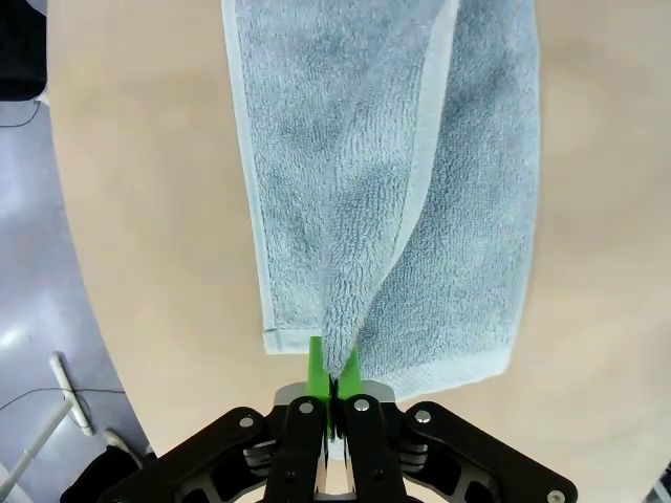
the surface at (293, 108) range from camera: 19 cm.
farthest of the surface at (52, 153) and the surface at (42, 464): The surface at (42, 464).
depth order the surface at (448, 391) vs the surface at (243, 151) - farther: The surface at (448, 391).
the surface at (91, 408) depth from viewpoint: 149 cm.
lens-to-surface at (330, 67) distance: 18 cm.
